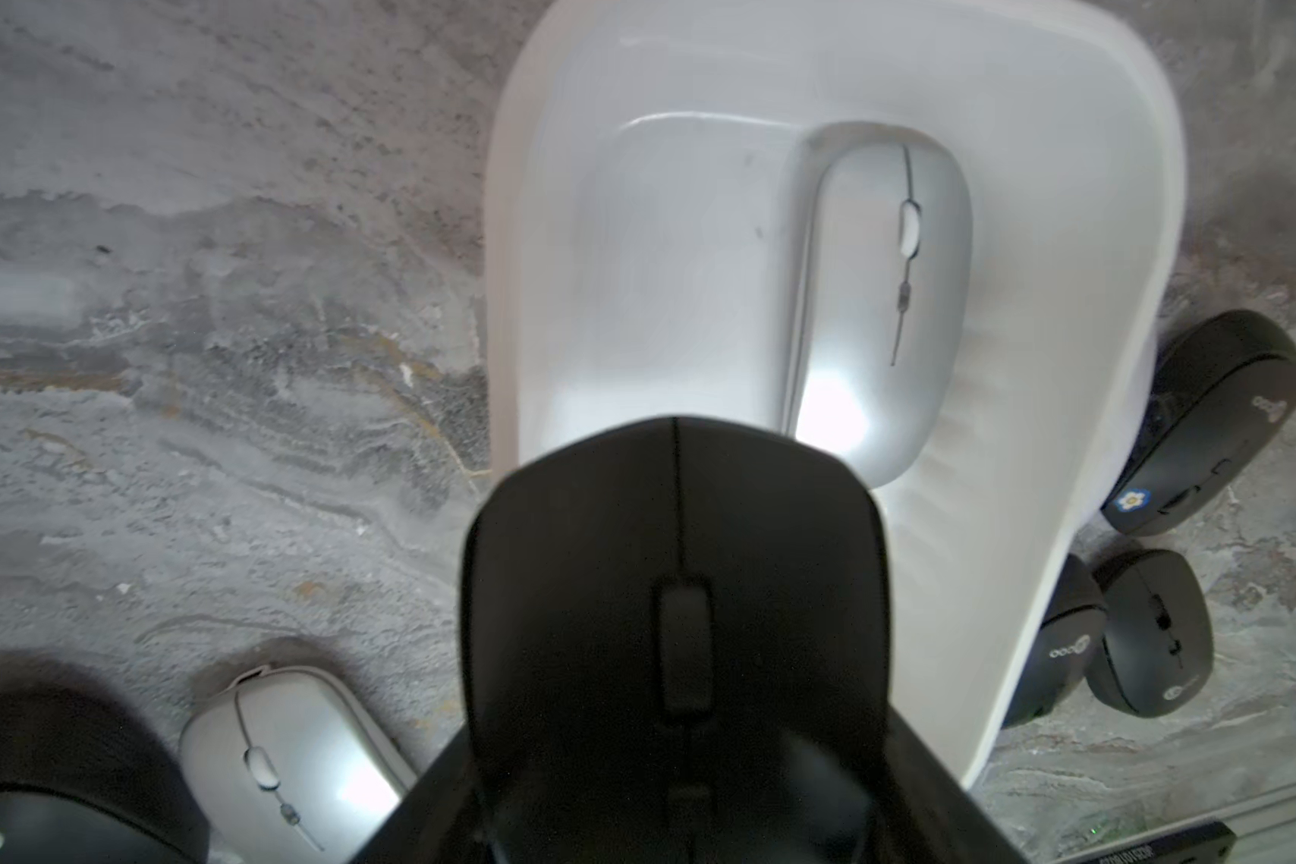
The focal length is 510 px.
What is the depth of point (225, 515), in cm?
16.0
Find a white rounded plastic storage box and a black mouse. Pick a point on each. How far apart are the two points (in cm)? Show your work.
White rounded plastic storage box: at (1059, 113), depth ~ 12.0 cm
Black mouse: at (1231, 369), depth ~ 19.9 cm
Offset across the image ~ 13.6 cm
Depth offset = 19.9 - 12.0 = 7.9 cm
Straight-line distance = sqrt(offset across the image**2 + depth offset**2) = sqrt(13.6**2 + 7.9**2) = 15.7 cm
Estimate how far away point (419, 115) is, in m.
0.137
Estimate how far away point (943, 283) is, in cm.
15.9
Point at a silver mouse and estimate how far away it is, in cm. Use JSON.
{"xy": [295, 771], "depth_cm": 17.4}
